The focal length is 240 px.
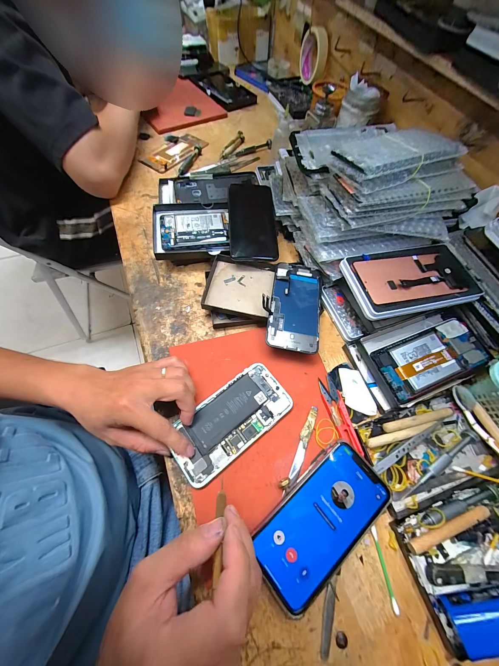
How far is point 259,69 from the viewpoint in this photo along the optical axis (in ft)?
2.10

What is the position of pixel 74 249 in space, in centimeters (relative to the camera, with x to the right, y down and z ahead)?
(-44.7, -21.2, 60.5)

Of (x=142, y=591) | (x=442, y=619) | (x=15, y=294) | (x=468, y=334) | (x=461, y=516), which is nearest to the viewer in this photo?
(x=142, y=591)

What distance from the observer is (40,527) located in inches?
9.15

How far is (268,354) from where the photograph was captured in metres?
0.33

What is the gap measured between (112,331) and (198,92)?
2.930ft

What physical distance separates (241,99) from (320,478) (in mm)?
817

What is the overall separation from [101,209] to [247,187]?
376 millimetres

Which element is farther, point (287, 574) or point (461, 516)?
point (461, 516)

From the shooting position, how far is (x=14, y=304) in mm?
1027

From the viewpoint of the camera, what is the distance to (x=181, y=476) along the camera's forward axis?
0.27 meters

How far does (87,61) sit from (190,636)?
88.9 cm

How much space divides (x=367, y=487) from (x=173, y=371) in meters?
0.25

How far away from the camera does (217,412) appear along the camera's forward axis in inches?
11.41

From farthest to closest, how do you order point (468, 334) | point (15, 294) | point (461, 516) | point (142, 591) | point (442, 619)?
1. point (15, 294)
2. point (468, 334)
3. point (461, 516)
4. point (442, 619)
5. point (142, 591)

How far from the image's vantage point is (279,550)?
0.23 meters

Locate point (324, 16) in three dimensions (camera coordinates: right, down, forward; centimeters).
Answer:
(15.1, -63.9, 47.9)

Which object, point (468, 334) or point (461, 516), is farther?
point (468, 334)

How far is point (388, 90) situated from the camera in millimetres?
445

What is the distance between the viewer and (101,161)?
0.38 m

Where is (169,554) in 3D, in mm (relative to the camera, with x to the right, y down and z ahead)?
(-57, 158, 169)

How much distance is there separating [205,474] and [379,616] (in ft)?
0.70
